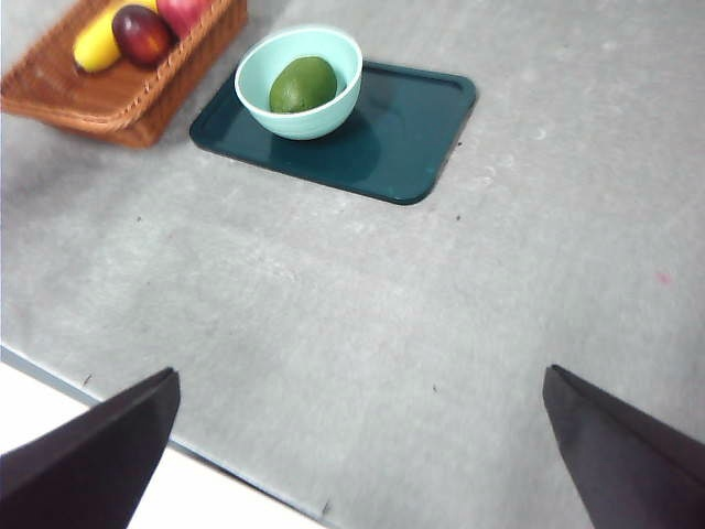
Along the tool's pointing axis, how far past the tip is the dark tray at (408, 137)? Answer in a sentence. Along the gripper's pointing direction, the dark tray at (408, 137) lies ahead of the fingertips by 0.383 m.
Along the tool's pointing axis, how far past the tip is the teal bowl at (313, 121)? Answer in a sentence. Along the gripper's pointing direction, the teal bowl at (313, 121) lies ahead of the fingertips by 0.352 m.
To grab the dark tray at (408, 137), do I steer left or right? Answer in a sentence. To line up with the dark tray at (408, 137), the gripper must shift right.
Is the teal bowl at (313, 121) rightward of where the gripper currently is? no
